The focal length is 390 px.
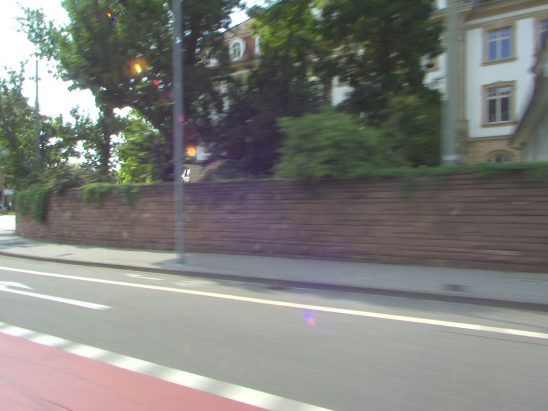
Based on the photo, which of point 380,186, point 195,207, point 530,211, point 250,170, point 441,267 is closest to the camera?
point 530,211

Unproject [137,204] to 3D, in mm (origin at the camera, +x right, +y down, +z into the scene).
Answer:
(-5241, -35, 14574)

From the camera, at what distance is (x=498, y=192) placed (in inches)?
374

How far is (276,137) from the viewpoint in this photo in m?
14.5

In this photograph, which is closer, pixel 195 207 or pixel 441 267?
pixel 441 267

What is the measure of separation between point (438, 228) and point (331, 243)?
9.23 ft

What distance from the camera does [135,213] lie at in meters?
14.7

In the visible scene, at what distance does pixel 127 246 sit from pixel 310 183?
25.8ft

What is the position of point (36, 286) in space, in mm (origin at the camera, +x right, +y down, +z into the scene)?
(-4976, 1635, 7738)

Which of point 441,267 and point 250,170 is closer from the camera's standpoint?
point 441,267

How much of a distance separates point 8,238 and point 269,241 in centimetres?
1562

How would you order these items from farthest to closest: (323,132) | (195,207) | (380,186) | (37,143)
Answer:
1. (37,143)
2. (195,207)
3. (323,132)
4. (380,186)

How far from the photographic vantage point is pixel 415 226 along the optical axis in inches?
405

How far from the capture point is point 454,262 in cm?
988

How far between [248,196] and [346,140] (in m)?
3.45

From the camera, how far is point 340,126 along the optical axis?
1127 cm

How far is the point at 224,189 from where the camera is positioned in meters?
12.9

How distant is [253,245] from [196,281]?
3.76m

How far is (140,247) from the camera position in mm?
14546

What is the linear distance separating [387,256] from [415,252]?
0.70 meters

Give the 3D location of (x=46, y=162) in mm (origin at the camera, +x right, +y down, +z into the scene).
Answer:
(-17054, -3154, 27909)

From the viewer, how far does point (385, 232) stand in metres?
10.6

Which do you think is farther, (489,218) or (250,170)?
(250,170)
